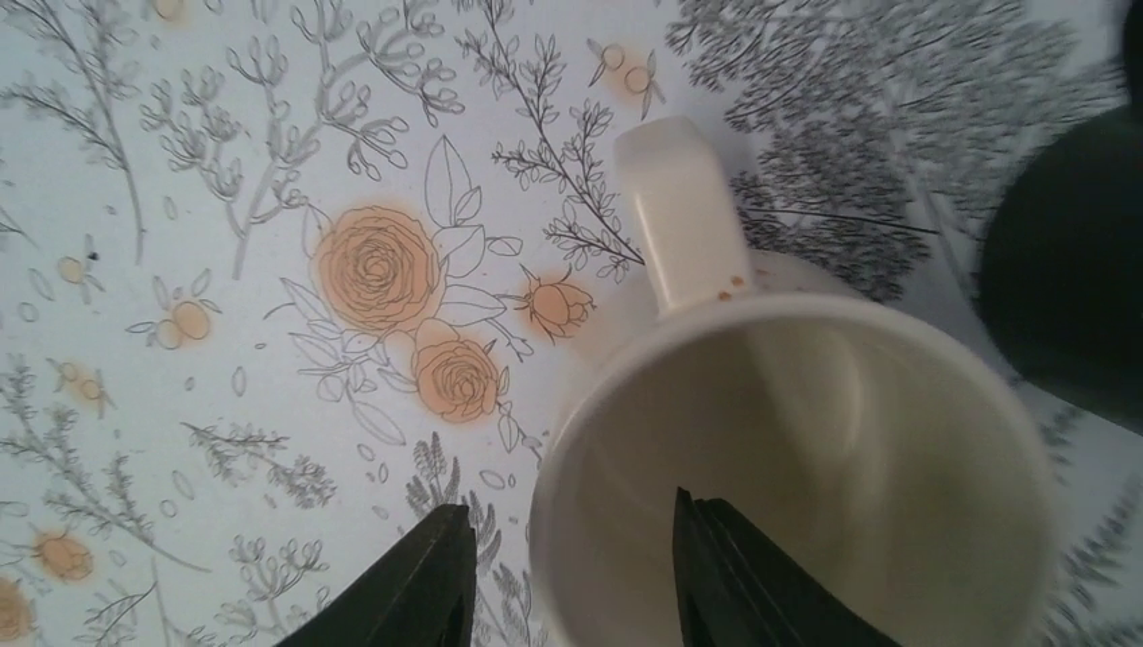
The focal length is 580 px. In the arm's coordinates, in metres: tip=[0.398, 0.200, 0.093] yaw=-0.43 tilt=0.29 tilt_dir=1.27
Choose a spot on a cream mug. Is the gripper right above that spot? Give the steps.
Cream mug: at (771, 394)
Going straight down, the gripper lands at: (599, 396)
Offset right in the image ≈ 0.050 m
Offset up in the image ≈ 0.002 m
Image right, in the arm's axes = (cos(yaw), sin(yaw)) = (cos(-0.43), sin(-0.43)) = (0.909, -0.417)
Image up, in the arm's axes = (-sin(yaw), cos(yaw)) = (0.417, 0.909)
Move = offset right × image right + offset up × image up = 0.050 × (0.909, -0.417) + 0.002 × (0.417, 0.909) = (0.046, -0.019) m
Target = tip + move = (0.398, 0.200) + (0.046, -0.019) = (0.444, 0.181) m
Distance to move = √(0.046² + (-0.019)²) = 0.050 m
Lined up (within 0.02 m)? 0.050 ≥ 0.02, so no
